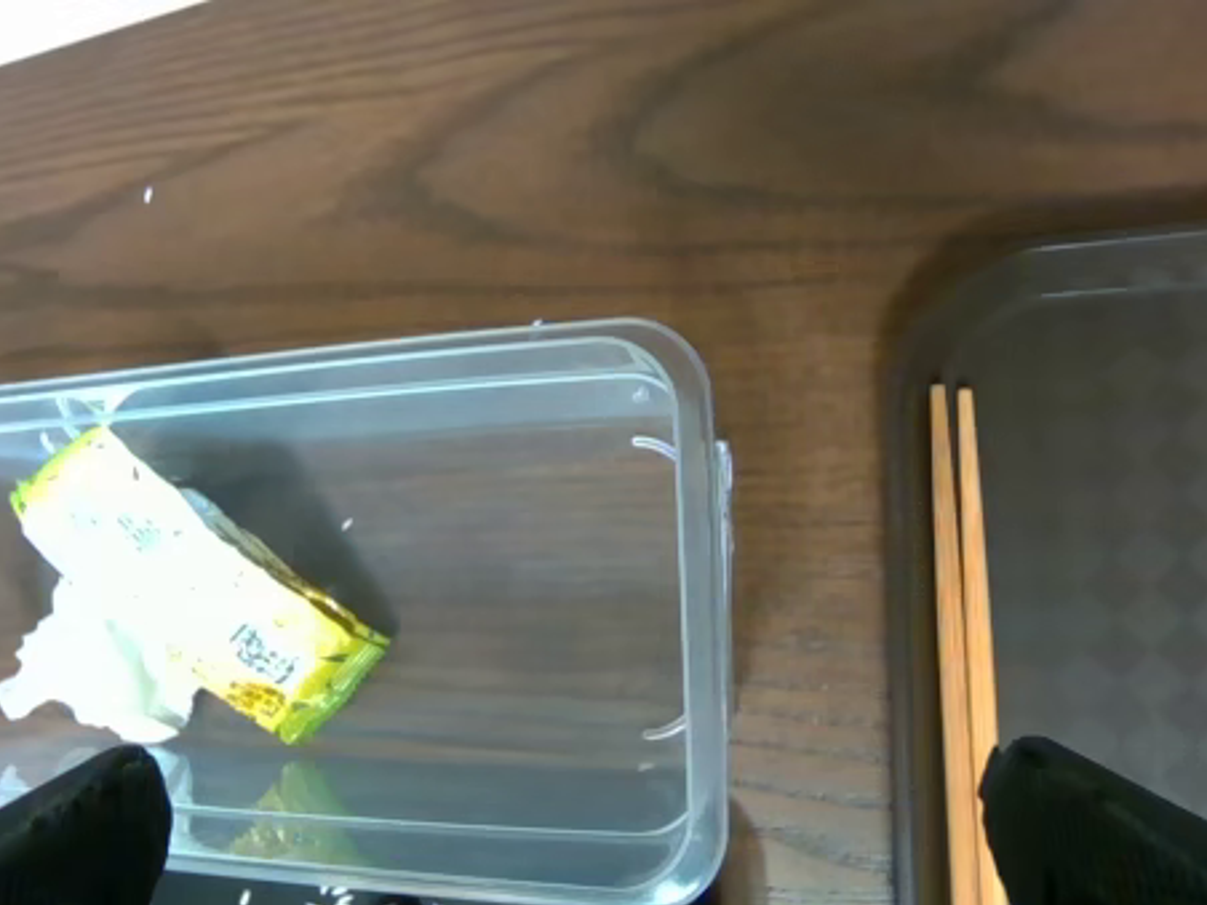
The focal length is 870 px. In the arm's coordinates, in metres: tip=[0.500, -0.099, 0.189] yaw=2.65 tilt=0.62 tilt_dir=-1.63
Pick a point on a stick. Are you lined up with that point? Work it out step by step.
Stick: at (978, 601)
Spot straight below the gripper: (699, 681)
Offset right in the picture ~ 0.069 m
Offset up in the picture ~ 0.014 m
Picture right, in the arm's axes = (cos(yaw), sin(yaw)) = (cos(2.65), sin(2.65)) = (-0.882, 0.472)
Picture up, in the arm's axes = (-sin(yaw), cos(yaw)) = (-0.472, -0.882)
Move = offset right * picture right + offset up * picture up = 0.069 * (-0.882, 0.472) + 0.014 * (-0.472, -0.882) = (-0.067, 0.020) m
Goal = tip + move = (0.500, -0.099) + (-0.067, 0.020) = (0.433, -0.079) m
Length of the move = sqrt((-0.067)**2 + 0.020**2) = 0.070 m
Lined up (within 0.02 m)? 0.070 >= 0.02, so no
